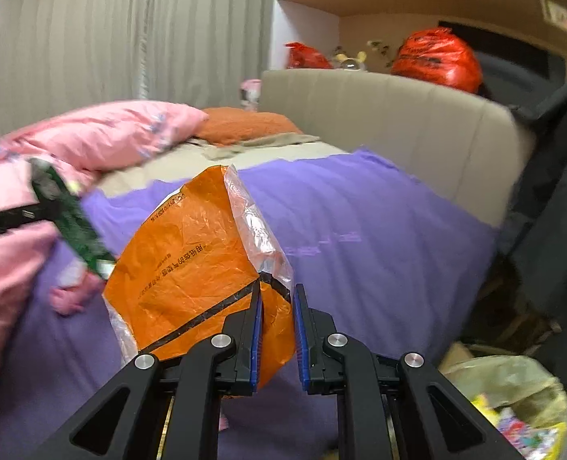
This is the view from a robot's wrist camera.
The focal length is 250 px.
the orange bag at (194, 278) z-depth (cm) = 12.4
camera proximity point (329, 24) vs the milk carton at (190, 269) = can't see any milk carton
